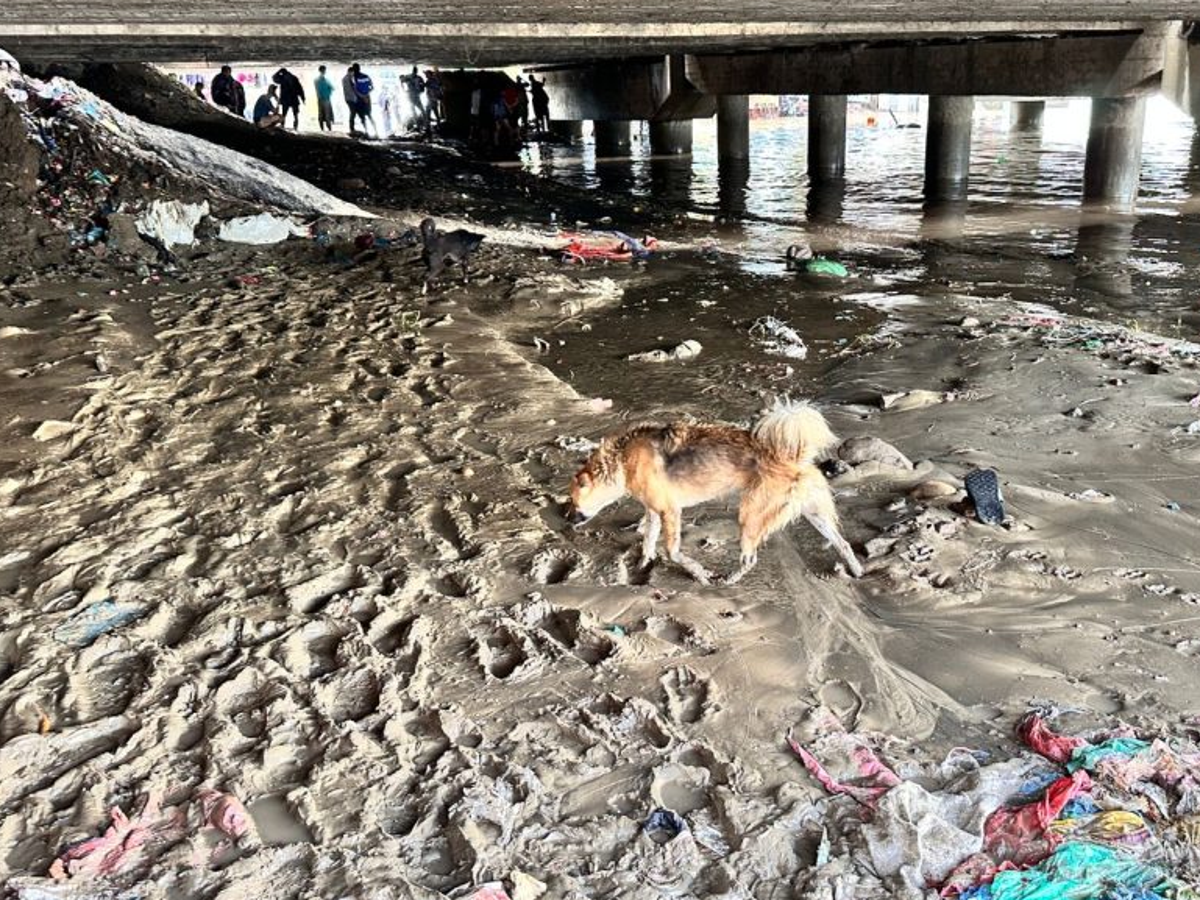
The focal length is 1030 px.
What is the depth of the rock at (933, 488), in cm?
612.9
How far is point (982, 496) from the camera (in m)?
5.809
